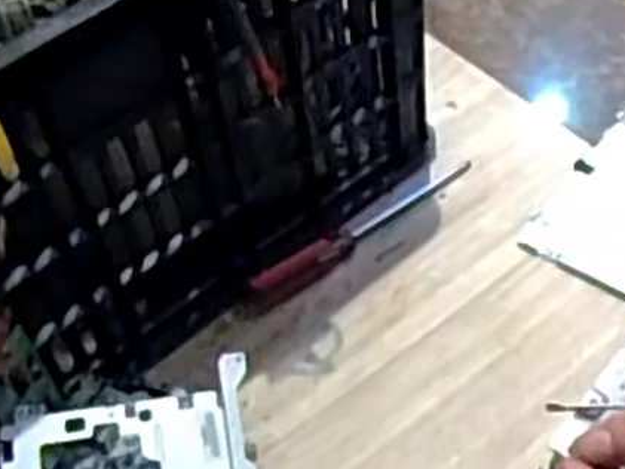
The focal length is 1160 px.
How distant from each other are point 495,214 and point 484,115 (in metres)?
0.103

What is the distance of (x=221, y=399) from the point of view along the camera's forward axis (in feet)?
2.293

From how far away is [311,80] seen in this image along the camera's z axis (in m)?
0.760

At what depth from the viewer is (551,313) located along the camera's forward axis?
2.554ft

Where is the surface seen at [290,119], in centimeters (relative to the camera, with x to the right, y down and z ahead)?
(-1.5, -7.5, 76.0)

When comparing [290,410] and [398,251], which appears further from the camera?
[398,251]

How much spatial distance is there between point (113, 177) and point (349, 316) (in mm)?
210

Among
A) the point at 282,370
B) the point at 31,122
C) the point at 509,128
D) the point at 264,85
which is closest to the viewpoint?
the point at 31,122

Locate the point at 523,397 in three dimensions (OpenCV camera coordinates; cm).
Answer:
(13.6, 10.5, 74.2)

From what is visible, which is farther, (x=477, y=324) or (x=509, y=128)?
(x=509, y=128)

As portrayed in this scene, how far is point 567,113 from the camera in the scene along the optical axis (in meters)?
0.905

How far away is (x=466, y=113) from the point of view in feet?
3.019

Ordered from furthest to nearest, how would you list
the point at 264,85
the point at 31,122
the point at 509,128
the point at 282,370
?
the point at 509,128 → the point at 282,370 → the point at 264,85 → the point at 31,122

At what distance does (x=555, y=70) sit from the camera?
93.4 centimetres

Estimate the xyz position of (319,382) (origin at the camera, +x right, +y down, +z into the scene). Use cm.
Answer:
(0.5, 9.9, 77.6)

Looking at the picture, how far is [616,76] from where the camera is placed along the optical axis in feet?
3.032

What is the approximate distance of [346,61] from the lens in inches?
30.16

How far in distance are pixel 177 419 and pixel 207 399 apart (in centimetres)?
2.1

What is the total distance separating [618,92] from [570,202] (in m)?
0.124

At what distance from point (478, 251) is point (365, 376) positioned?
12.9 cm

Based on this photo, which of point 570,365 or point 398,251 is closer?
point 570,365

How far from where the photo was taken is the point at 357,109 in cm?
80.4

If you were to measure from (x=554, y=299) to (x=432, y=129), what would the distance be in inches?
7.34
